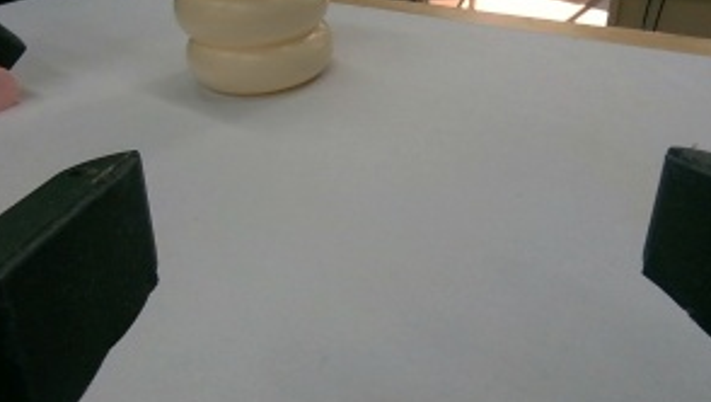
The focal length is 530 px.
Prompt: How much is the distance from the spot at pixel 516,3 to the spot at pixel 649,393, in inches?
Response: 117.6

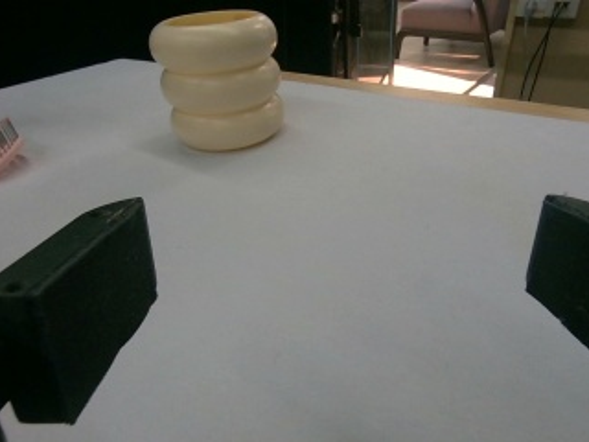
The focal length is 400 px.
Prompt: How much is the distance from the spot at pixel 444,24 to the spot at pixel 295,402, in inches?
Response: 135.4

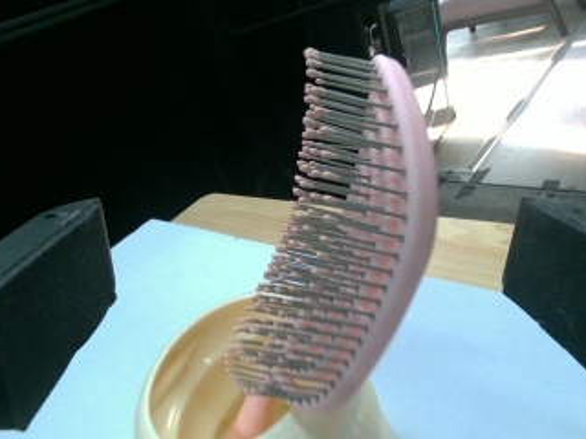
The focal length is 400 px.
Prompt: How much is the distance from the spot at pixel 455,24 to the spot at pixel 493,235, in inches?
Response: 120.2

